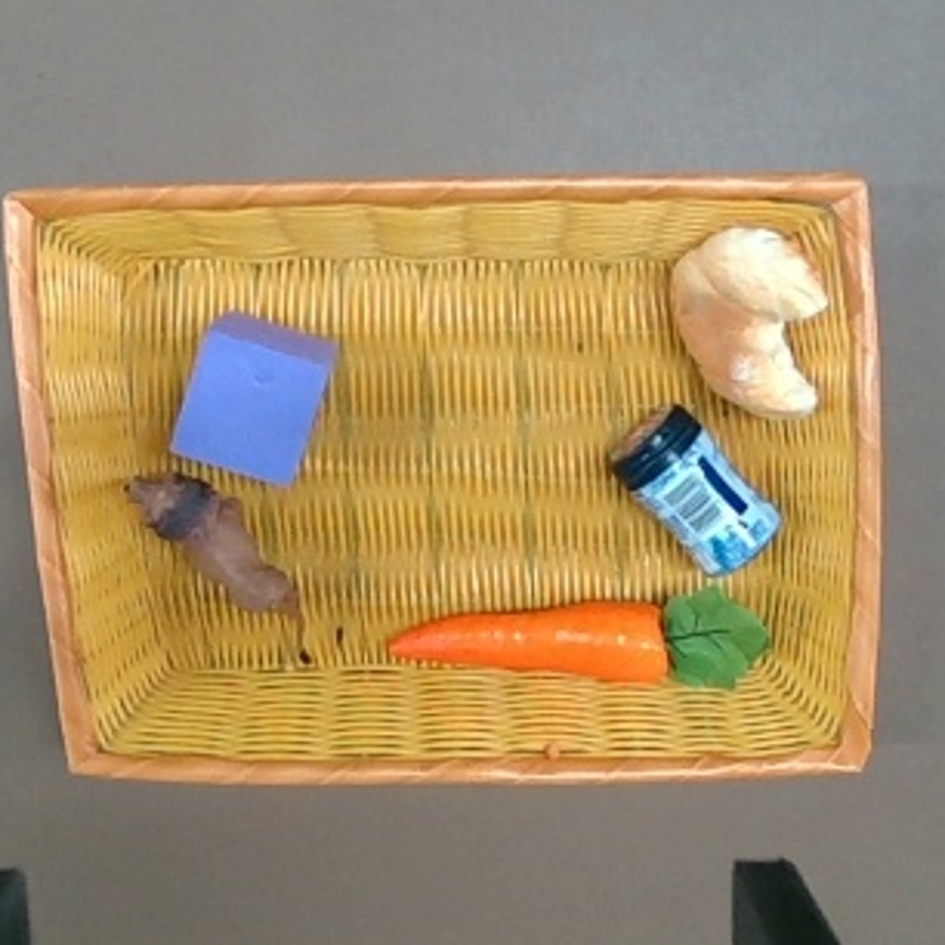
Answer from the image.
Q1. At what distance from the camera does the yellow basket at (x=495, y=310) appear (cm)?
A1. Approx. 59.7 centimetres

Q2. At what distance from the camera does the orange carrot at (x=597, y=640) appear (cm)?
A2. Approx. 60.3 centimetres

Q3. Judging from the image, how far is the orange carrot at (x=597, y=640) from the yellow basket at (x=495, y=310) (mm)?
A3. Approx. 174 millimetres

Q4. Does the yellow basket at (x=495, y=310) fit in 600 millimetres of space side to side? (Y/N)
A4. Y

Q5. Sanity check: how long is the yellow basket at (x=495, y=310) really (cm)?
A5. Approx. 39.5 centimetres

